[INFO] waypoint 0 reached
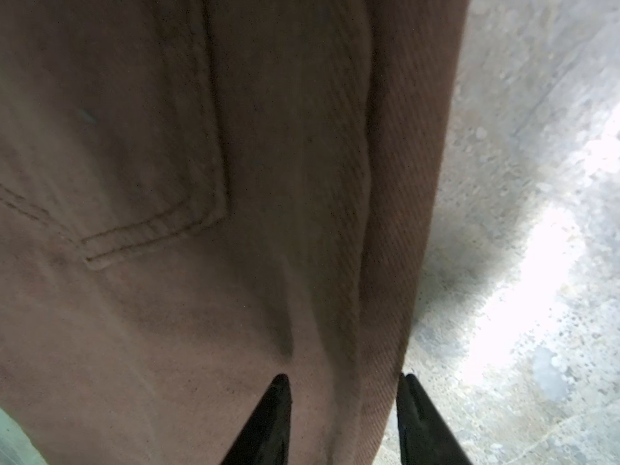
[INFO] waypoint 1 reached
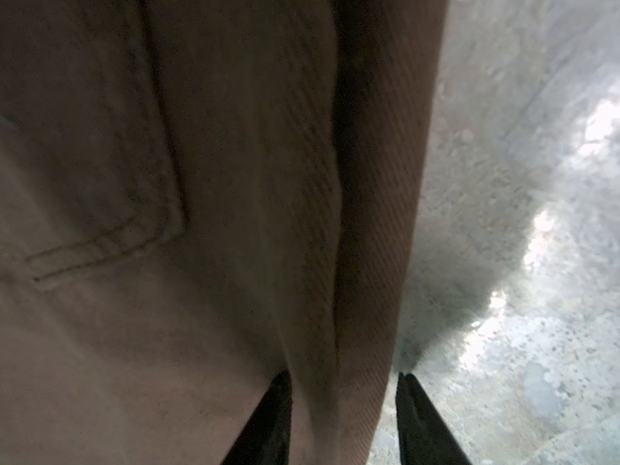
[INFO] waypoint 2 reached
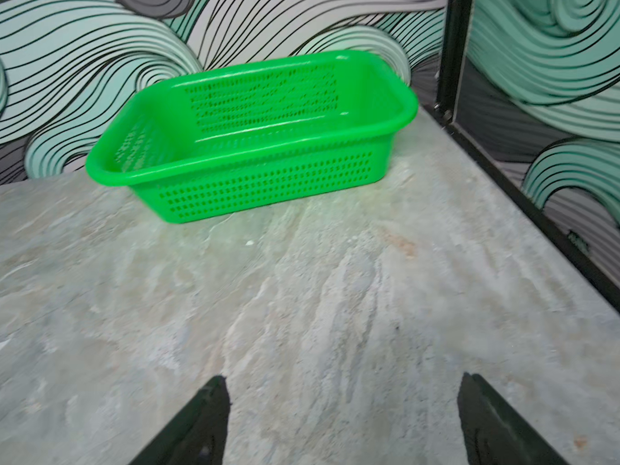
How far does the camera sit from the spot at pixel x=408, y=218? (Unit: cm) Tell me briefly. 35.1 cm from the camera.
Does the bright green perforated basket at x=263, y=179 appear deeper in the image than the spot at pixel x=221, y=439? yes
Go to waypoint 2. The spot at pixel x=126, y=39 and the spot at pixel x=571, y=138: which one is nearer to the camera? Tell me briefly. The spot at pixel x=571, y=138, it seems.
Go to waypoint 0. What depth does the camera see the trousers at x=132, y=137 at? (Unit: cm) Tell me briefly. Maybe 8.4 cm.
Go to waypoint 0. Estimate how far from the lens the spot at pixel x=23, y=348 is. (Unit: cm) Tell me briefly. 16.7 cm or so.
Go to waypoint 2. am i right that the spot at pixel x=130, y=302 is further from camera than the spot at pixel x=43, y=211 no
